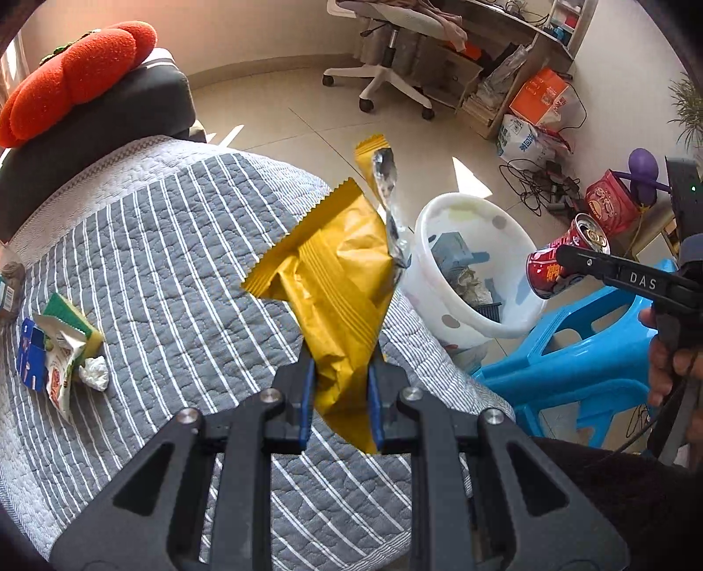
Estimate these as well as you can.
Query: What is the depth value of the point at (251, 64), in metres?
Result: 1.070 m
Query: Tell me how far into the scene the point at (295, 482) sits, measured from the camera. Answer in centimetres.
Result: 17.0 cm
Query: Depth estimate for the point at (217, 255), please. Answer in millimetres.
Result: 259 mm
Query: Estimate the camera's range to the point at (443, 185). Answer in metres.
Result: 0.823 m
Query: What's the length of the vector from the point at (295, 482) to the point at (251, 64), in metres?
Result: 1.651 m
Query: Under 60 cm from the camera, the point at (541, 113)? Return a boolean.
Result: false
